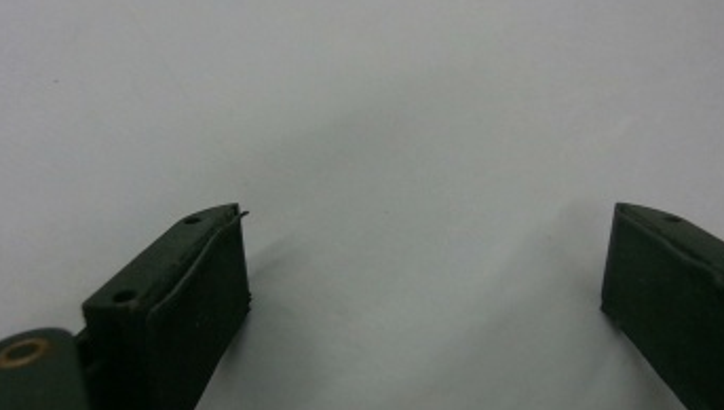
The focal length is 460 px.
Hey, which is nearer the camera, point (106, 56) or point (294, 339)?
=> point (294, 339)
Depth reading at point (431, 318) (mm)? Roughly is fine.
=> 101
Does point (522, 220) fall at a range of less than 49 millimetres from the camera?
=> no
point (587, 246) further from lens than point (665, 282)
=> yes
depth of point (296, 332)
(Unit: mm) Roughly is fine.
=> 100
